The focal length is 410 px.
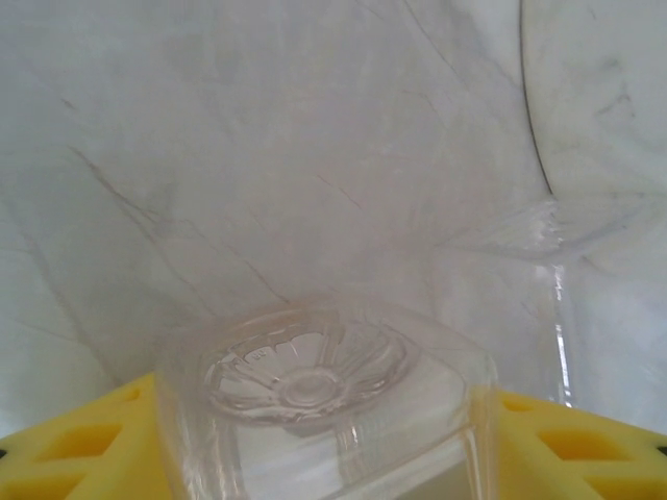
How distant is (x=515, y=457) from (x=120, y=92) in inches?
4.06

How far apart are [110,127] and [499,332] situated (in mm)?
142

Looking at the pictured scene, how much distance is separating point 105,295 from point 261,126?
0.06 m

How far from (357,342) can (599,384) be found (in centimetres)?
15.2

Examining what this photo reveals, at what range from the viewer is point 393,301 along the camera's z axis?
0.13 m

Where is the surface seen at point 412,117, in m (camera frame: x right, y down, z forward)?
(0.026, -0.041, 0.126)

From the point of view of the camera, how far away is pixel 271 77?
104mm

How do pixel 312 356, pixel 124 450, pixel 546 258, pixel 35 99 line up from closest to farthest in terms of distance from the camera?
pixel 124 450 < pixel 35 99 < pixel 312 356 < pixel 546 258

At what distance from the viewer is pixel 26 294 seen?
3.34 inches

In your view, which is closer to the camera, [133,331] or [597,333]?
[133,331]

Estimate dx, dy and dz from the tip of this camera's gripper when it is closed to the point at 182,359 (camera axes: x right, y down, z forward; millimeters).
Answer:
(-35, -9, 5)

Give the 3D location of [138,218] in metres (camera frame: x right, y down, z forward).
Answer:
(-0.043, -0.008, 0.093)

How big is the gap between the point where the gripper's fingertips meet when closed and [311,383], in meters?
0.01

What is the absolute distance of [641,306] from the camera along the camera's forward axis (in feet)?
0.67

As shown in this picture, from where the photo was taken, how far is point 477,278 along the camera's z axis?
14.6 centimetres

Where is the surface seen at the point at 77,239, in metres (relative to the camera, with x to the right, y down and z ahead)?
(-0.054, -0.003, 0.088)

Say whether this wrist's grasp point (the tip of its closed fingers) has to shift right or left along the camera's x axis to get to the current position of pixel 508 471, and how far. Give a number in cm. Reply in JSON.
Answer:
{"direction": "right", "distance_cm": 2.4}

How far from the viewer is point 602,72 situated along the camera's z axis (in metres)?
0.12

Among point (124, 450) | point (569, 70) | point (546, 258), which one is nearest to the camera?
point (124, 450)

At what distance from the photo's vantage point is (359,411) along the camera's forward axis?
9.7 centimetres

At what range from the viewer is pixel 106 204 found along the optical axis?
9.0 centimetres

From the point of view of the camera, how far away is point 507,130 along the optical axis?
14.6 centimetres

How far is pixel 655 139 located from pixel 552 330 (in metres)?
0.09

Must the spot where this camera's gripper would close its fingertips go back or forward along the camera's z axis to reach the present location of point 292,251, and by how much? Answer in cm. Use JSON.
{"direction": "forward", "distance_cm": 1.9}

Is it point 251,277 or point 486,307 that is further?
point 486,307

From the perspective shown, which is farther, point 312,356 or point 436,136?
point 436,136
